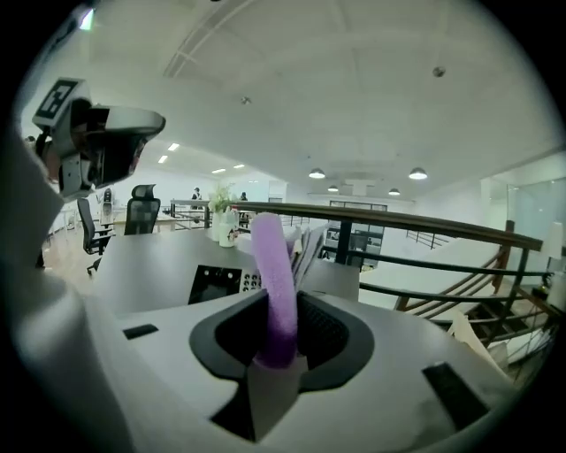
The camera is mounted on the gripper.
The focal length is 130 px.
**Question:** Depth check: which is nearer the camera, the spot at 271,148 or the spot at 285,110? Answer in a sentence.
**Answer:** The spot at 285,110 is closer to the camera.

**Question:** Can you tell me which is farther away, the spot at 384,193 or the spot at 377,147? Answer in a sentence.
**Answer:** It would be the spot at 384,193.

**Question:** From this vantage point, how far off is the spot at 348,180? Answer in a sentence.
**Answer:** I'd say 5.73 metres.

**Question:** What's the z-distance of the spot at 364,233 from the camera? Tell me briefly.
**Answer:** Somewhere near 7.05 metres.

**Question:** Let me know the depth of the spot at 323,108. Answer in a sentence.
**Answer:** It's 2.58 metres away.

